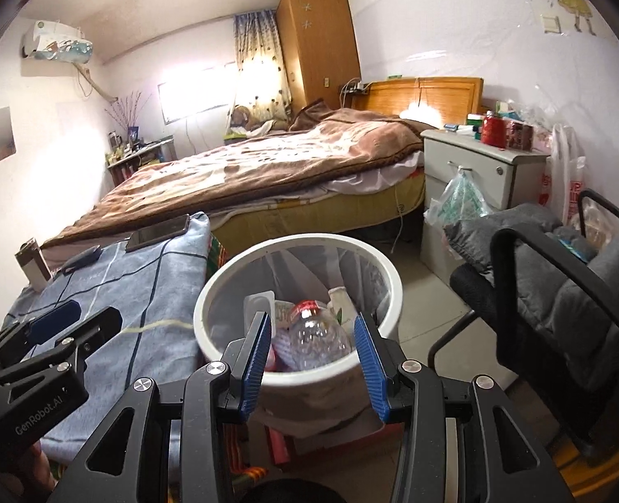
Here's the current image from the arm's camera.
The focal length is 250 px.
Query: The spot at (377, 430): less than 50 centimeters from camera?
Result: yes
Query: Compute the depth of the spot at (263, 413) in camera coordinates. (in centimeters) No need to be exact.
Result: 25 centimeters
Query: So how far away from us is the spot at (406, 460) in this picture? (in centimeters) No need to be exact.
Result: 4 centimeters
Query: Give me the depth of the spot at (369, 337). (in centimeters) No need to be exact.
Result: 10 centimeters
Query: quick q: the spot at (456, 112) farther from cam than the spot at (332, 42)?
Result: no
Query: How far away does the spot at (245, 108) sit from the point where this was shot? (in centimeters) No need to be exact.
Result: 237 centimeters
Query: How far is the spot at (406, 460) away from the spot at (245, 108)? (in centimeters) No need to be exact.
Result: 292 centimeters
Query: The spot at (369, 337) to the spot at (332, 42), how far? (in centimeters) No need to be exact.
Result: 246 centimeters
